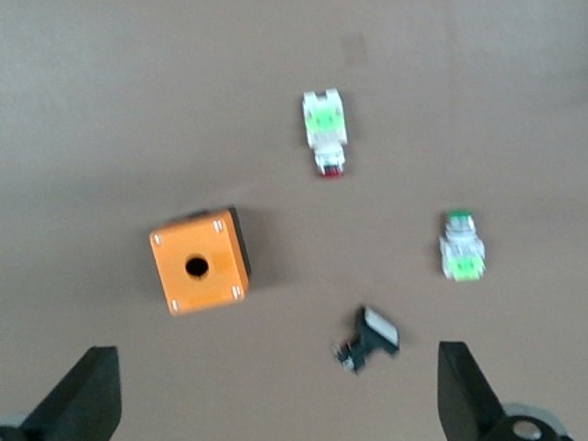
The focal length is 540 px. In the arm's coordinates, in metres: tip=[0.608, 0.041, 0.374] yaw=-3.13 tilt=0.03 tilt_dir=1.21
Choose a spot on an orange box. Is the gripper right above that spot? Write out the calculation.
Orange box: pixel (198, 251)
Spot straight below the gripper: (311, 168)
Offset right in the picture ≈ -0.103 m
Offset up in the picture ≈ -0.065 m
Picture right, in the arm's axes = (cos(yaw), sin(yaw)) = (cos(-3.13), sin(-3.13)) = (-1.000, -0.012)
Picture up, in the arm's axes = (-sin(yaw), cos(yaw)) = (0.012, -1.000)
Move = offset right · picture right + offset up · picture up = -0.103 · (-1.000, -0.012) + (-0.065) · (0.012, -1.000) = (0.102, 0.066) m
Goal = tip + move = (0.608, 0.041) + (0.102, 0.066) = (0.710, 0.107) m
Length of the move = √(0.102² + 0.066²) = 0.121 m
Lined up (within 0.02 m)? 0.121 ≥ 0.02, so no
